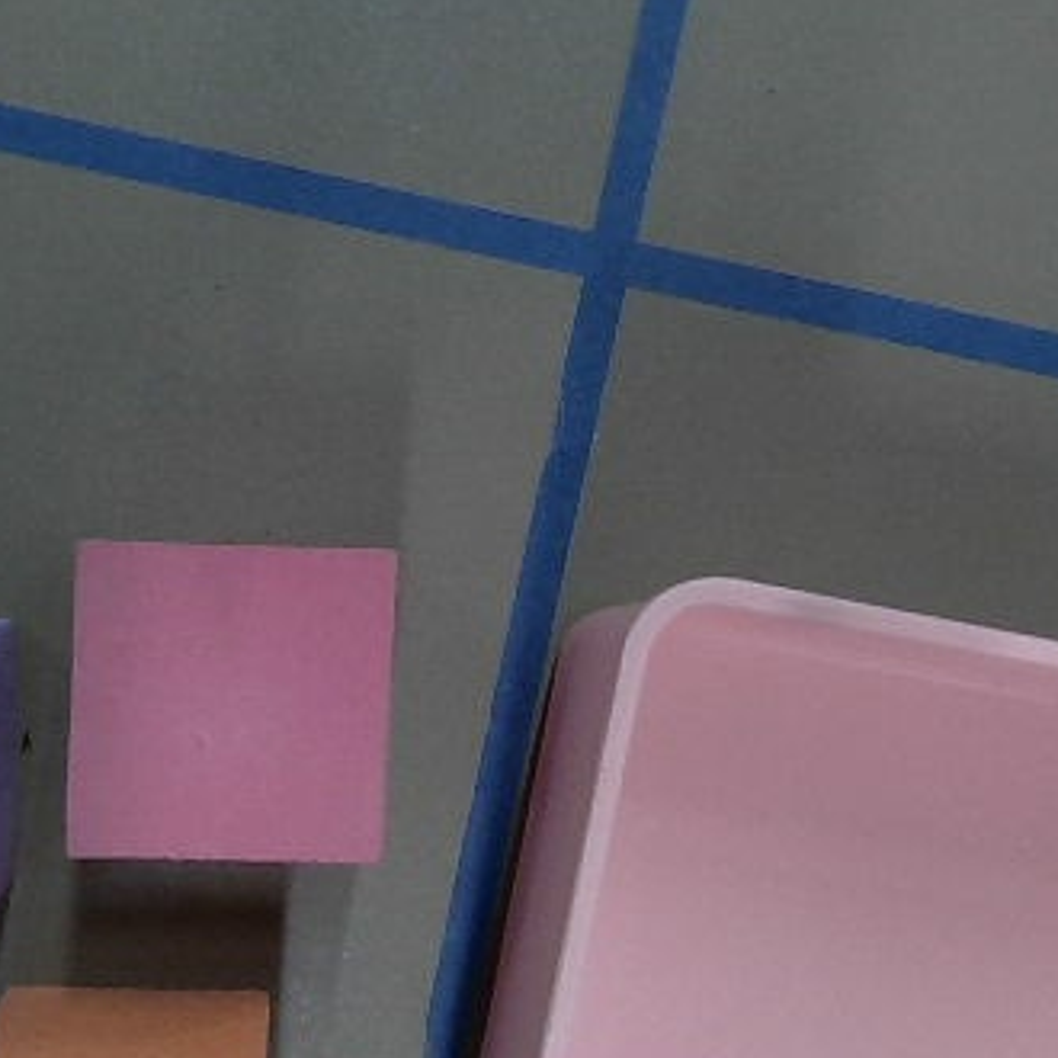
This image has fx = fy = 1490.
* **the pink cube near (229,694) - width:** 2.3 in
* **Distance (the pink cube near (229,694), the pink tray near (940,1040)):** 7.5 in
